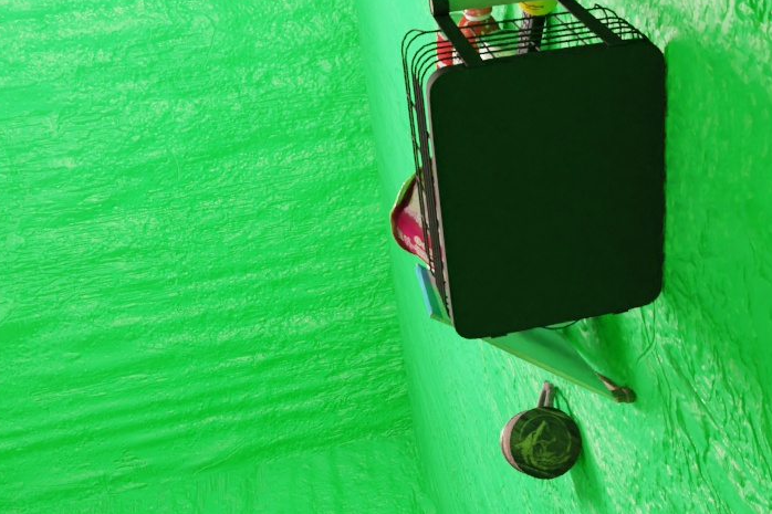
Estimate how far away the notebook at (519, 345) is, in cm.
97.8
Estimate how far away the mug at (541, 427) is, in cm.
116.9
